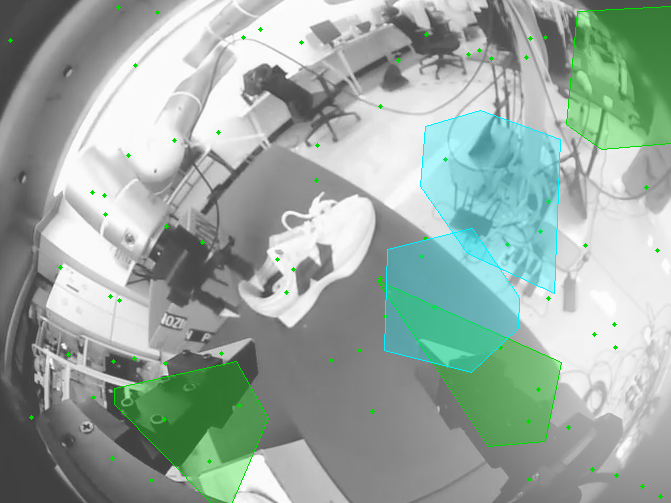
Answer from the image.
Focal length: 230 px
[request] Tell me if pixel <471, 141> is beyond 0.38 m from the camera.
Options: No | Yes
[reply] Yes
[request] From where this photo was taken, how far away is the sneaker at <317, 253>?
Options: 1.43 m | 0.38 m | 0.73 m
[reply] 0.38 m
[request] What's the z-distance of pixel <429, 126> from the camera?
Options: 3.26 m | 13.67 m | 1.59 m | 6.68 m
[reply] 1.59 m
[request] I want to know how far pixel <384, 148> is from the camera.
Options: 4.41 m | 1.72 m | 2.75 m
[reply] 1.72 m
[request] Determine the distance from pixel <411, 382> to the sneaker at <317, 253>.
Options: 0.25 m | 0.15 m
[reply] 0.25 m
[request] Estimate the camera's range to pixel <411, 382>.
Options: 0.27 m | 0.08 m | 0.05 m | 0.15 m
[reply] 0.27 m
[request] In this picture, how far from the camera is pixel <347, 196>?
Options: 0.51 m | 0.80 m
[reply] 0.51 m
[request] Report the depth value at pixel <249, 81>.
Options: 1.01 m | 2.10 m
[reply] 2.10 m
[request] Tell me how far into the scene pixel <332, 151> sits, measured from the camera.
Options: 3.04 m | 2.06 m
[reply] 2.06 m
